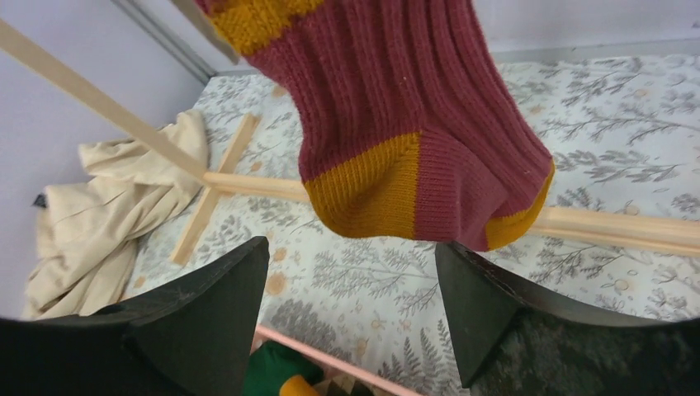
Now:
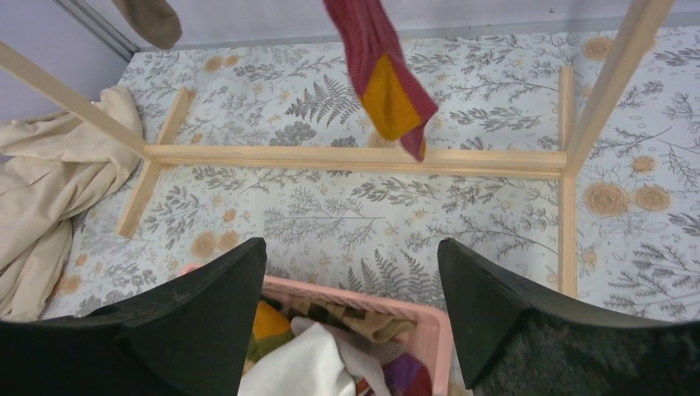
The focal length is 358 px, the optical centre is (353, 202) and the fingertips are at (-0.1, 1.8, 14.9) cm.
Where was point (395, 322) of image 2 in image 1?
out of view
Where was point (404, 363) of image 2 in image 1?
out of view
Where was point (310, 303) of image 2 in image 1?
[355, 379]
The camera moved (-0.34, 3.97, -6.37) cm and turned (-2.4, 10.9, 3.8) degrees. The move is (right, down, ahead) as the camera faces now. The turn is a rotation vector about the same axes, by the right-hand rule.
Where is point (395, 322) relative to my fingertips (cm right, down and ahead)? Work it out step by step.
Same point in image 1: out of view, so can't triangulate
Depth by eye ≈ 35.8 cm
Right of the camera = (x - centre x) · depth / focal length = (395 - 353) · 35.8 / 358 = 4.2 cm
Down from the camera = (y - centre y) · depth / focal length = (322 - 202) · 35.8 / 358 = 12.0 cm
Offset = (right, down, depth) - fingertips = (4.2, 12.0, 35.8) - (-0.1, 1.8, 14.9) = (4.3, 10.2, 20.9) cm
Between the fingers? no
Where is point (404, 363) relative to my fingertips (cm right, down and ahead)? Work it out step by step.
Same point in image 1: out of view, so can't triangulate
Depth by eye ≈ 35.2 cm
Right of the camera ≈ 5.0 cm
Down from the camera ≈ 16.0 cm
Offset = (right, down, depth) - fingertips = (5.0, 16.0, 35.2) - (-0.1, 1.8, 14.9) = (5.1, 14.2, 20.3) cm
Between the fingers? no
